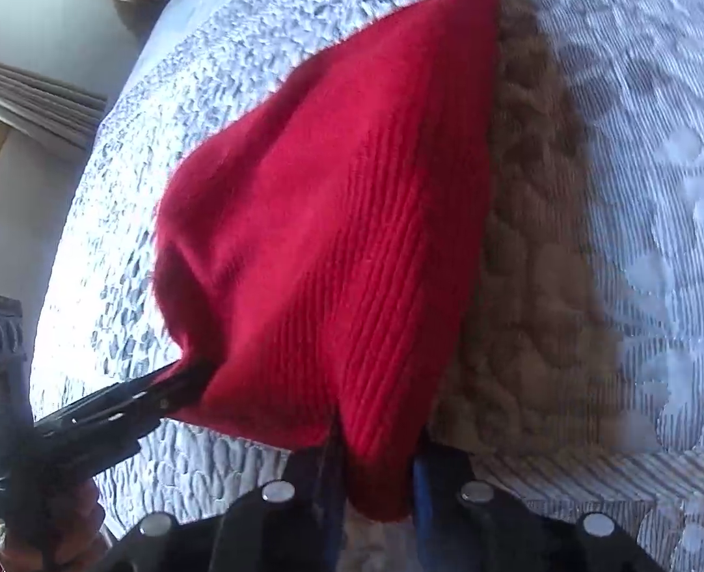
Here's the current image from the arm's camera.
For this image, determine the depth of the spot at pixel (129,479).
0.30 m
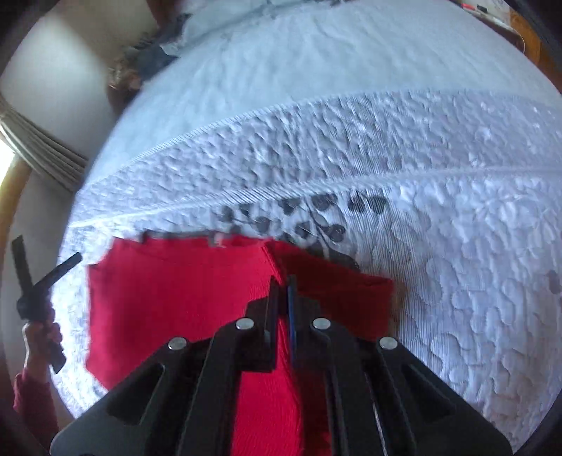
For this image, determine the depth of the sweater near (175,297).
0.23 m
